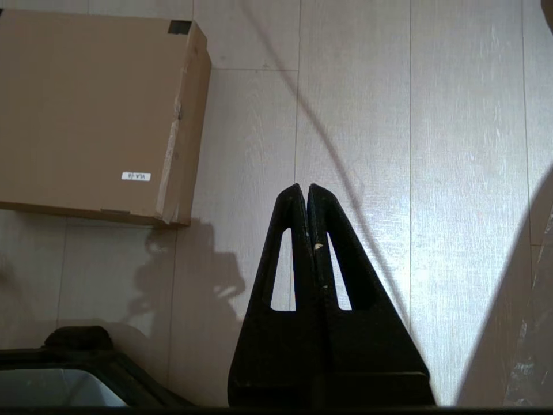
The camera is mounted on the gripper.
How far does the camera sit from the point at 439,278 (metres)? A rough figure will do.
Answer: roughly 0.62 meters
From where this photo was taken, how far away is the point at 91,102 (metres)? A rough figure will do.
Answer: roughly 0.53 meters
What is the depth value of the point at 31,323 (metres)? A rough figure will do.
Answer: roughly 0.65 meters
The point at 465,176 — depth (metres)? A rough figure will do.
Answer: roughly 0.64 meters
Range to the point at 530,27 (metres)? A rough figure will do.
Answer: roughly 0.66 meters
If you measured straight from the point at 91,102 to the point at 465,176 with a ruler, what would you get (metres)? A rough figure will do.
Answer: roughly 0.61 meters
